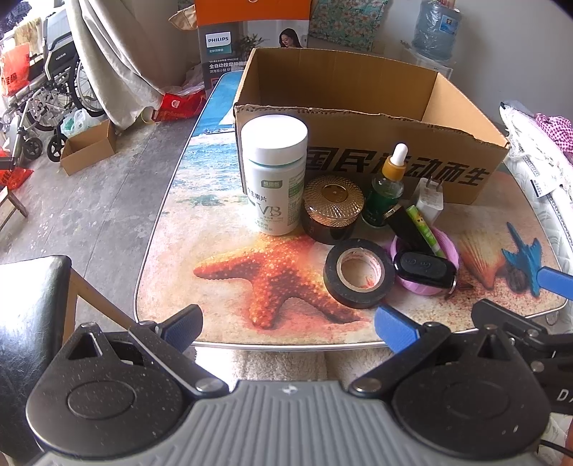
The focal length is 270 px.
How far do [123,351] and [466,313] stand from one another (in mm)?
293

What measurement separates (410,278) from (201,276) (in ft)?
0.624

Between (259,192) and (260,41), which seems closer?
(259,192)

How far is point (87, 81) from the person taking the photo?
99.5cm

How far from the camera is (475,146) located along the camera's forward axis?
0.741ft

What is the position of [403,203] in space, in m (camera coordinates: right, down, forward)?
(0.142, -0.052, 0.308)

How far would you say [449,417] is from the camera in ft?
0.140

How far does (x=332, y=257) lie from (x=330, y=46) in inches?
68.53

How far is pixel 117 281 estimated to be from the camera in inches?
29.55

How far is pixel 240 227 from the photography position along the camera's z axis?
28.2 cm

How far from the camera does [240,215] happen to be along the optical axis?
0.290m

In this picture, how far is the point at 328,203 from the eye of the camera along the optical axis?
9.53 inches

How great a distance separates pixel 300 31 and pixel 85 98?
1.280 meters

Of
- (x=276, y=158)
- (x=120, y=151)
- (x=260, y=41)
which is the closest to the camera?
(x=276, y=158)

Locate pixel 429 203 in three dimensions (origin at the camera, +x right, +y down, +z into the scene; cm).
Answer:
(14.7, -4.3, 24.7)

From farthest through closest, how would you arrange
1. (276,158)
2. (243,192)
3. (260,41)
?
(260,41) > (243,192) > (276,158)

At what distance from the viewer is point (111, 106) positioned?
1.036 metres

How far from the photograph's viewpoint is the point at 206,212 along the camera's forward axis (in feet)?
0.956

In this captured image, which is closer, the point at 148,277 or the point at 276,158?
the point at 276,158

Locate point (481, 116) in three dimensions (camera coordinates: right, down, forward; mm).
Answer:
(263, -175, 262)

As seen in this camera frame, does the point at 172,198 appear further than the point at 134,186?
No

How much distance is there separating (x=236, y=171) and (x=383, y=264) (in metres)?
0.210

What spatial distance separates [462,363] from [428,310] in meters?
0.196
